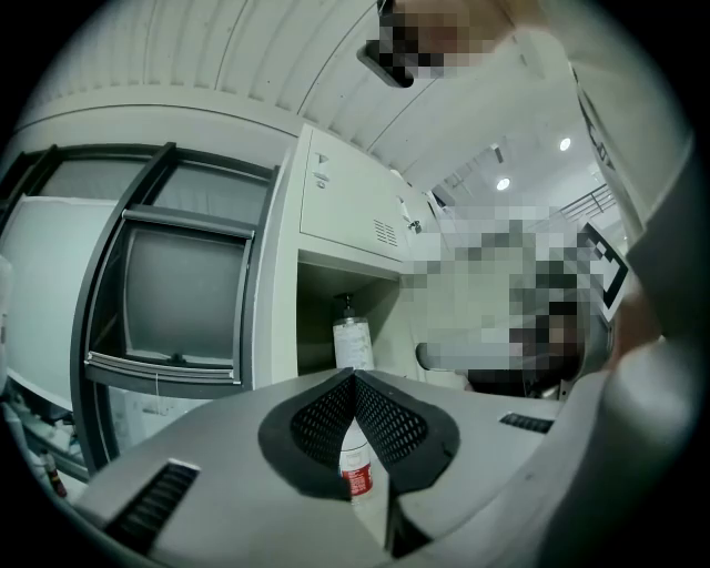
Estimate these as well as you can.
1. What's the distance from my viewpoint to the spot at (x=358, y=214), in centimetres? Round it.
35 centimetres.
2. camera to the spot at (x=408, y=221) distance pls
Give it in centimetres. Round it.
Roughly 49 centimetres.
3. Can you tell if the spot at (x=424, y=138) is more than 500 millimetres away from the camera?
yes
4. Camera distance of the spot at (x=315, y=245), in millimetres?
It's 258 millimetres away.
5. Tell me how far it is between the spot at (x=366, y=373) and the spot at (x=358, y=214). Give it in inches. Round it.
About 13 inches.
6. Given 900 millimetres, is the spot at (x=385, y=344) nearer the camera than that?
yes
